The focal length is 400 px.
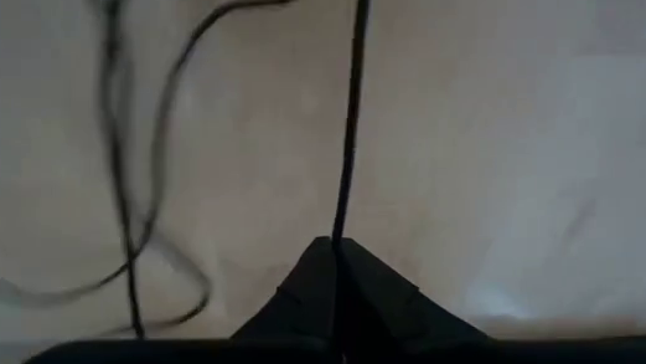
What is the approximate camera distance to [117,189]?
0.154m

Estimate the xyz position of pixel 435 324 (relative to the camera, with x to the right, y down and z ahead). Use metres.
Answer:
(0.017, 0.022, 0.061)

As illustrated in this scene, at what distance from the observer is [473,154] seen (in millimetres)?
166

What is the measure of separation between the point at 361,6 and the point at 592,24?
78mm

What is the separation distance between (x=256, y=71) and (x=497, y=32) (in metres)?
0.080

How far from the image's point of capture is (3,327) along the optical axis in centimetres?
19.8

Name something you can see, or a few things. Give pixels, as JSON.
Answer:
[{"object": "wire", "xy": [351, 121]}]

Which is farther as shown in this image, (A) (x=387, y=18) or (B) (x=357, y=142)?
(B) (x=357, y=142)

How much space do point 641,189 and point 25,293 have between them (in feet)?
0.962

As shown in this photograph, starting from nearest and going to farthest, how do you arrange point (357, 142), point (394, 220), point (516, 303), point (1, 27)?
point (1, 27) < point (357, 142) < point (394, 220) < point (516, 303)

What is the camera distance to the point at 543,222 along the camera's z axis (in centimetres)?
19.7

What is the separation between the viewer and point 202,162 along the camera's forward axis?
151 millimetres

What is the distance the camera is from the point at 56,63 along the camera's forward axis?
12.2cm

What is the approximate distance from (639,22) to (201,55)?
0.145 metres

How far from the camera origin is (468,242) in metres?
0.199

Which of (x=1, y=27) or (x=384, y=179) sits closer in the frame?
(x=1, y=27)

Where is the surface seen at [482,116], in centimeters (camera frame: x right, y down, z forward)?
(6.0, -2.5, 15.4)

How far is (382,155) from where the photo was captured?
0.526 ft
